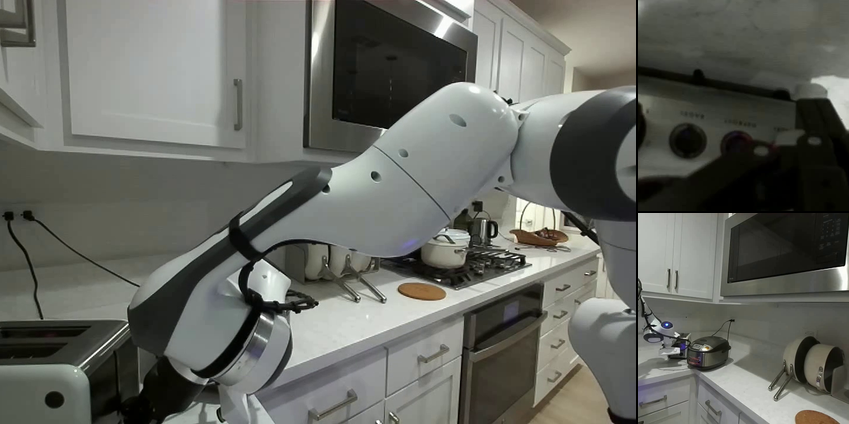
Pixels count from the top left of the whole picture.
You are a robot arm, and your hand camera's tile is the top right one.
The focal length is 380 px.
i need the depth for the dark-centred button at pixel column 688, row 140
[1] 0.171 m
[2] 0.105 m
[1] 0.171 m
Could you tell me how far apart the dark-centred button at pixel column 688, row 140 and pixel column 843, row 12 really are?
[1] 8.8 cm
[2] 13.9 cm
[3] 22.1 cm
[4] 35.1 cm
[1] 8.8 cm
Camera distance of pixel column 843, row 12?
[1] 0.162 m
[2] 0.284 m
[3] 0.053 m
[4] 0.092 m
[1] 0.162 m
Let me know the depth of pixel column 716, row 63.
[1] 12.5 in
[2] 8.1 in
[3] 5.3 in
[2] 8.1 in
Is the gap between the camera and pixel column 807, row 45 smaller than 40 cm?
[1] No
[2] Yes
[2] Yes
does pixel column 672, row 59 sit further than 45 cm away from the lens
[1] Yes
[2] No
[2] No
